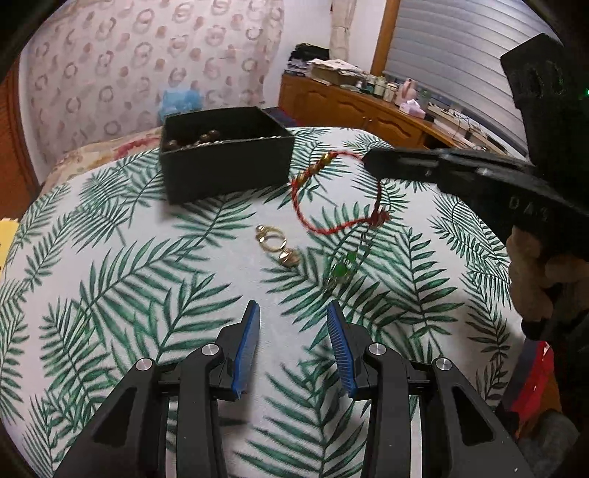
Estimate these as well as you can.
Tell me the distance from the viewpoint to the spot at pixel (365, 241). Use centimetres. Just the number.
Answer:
20.0
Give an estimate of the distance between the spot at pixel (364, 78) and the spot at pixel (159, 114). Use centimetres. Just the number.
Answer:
171.4
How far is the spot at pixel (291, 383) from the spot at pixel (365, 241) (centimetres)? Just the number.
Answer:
13.8
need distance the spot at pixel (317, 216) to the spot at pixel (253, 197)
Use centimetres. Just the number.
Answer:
6.6
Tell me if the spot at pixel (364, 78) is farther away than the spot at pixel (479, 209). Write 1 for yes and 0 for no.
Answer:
1
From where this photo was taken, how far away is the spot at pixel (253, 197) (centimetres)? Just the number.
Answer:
21.7
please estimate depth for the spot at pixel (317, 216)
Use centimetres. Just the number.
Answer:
21.2
